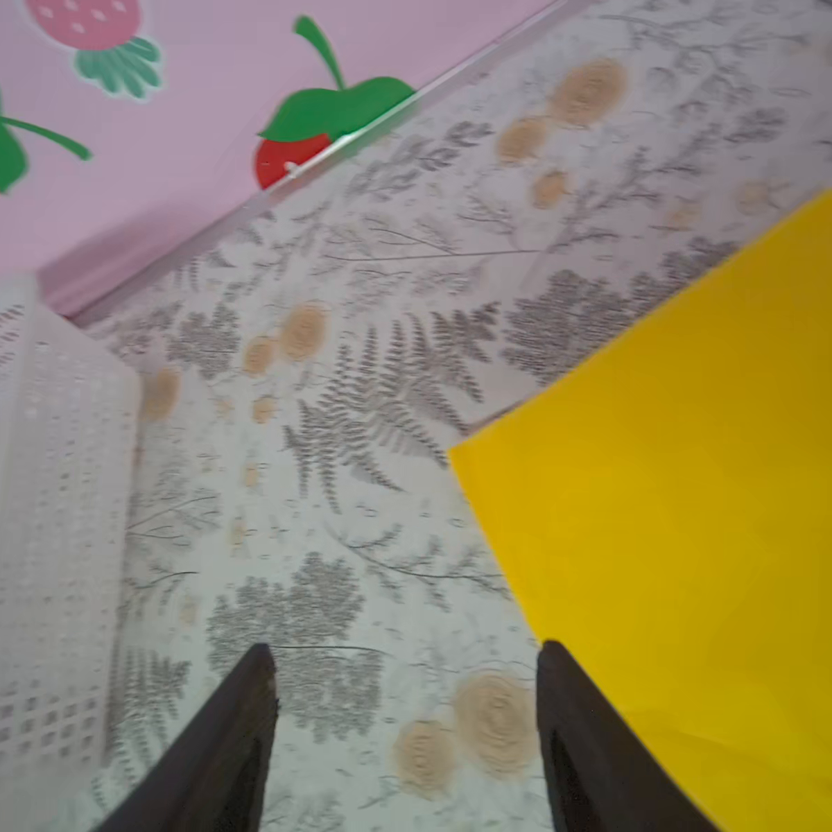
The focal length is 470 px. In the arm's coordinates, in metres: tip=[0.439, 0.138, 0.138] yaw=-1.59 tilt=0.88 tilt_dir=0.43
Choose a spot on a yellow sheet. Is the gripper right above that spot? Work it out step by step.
Yellow sheet: at (775, 507)
Where the gripper would land: (541, 609)
Gap right in the picture ≈ 0.092 m
Gap up in the picture ≈ 0.038 m
Picture right, in the arm's axes = (cos(yaw), sin(yaw)) = (cos(-1.59), sin(-1.59)) = (-0.019, -1.000)
Picture up, in the arm's axes = (-sin(yaw), cos(yaw)) = (1.000, -0.019)
Move = gap right × picture right + gap up × picture up = 0.092 × (-0.019, -1.000) + 0.038 × (1.000, -0.019) = (0.036, -0.093) m
Target = tip + move = (0.439, 0.138) + (0.036, -0.093) = (0.475, 0.045) m
Length of the move = √(0.036² + (-0.093)²) = 0.100 m
Lined up (within 0.02 m)? 0.100 ≥ 0.02, so no
